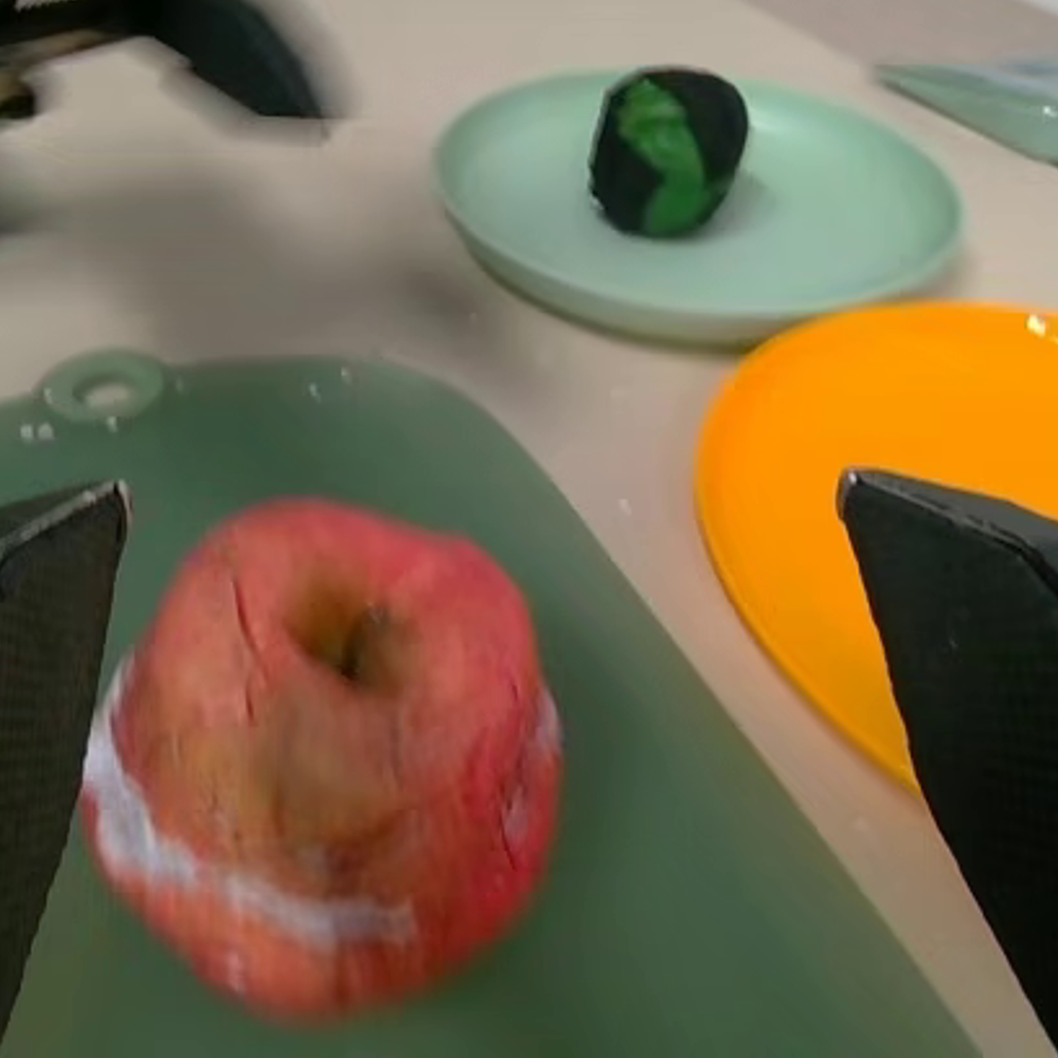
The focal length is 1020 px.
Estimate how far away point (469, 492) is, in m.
0.276
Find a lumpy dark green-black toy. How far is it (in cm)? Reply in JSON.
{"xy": [671, 140], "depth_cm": 36.1}
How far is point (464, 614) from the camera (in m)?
0.161
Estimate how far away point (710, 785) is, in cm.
21.0
